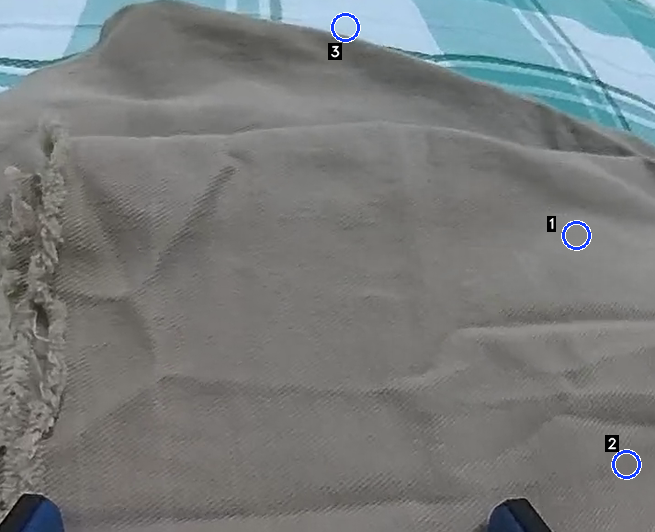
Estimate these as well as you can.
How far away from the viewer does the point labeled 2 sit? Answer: 0.118 meters
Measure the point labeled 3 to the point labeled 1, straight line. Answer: 0.161 meters
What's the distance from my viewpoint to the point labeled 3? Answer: 0.263 meters
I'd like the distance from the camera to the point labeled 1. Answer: 0.162 meters
